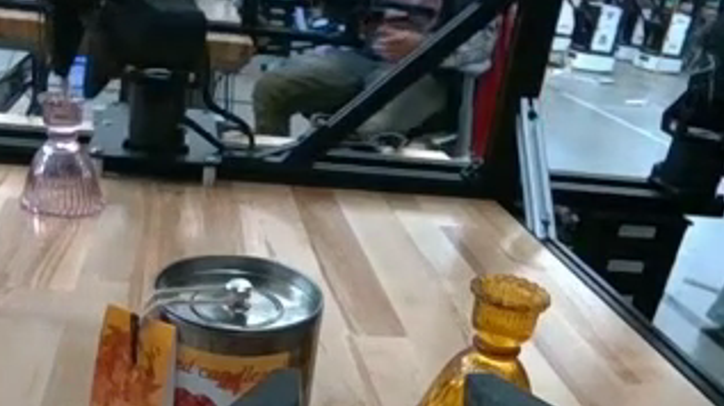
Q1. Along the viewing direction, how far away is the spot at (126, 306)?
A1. The spot at (126, 306) sits about 18.8 in away.

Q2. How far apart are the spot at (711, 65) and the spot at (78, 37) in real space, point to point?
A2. I get 23.5 in.

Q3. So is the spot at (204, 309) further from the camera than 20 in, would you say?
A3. No.

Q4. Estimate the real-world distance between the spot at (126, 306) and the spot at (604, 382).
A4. Just about 12.4 in.

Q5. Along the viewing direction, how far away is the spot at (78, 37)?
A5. It's 22.7 in away.

